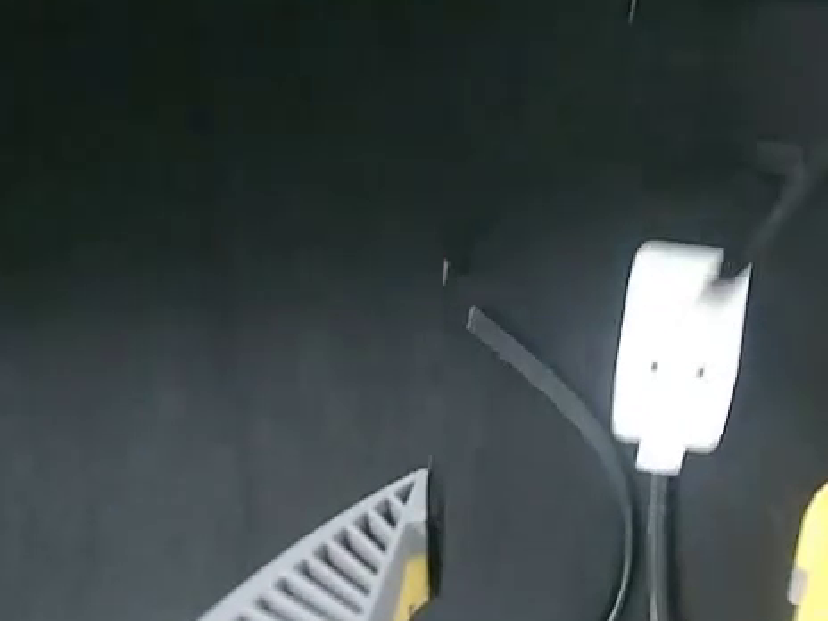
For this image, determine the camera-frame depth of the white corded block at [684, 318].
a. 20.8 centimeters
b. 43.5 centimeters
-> a
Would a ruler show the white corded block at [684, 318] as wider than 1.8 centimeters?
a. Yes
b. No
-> a
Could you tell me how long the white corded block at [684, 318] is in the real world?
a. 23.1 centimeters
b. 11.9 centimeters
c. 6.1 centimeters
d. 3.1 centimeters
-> c
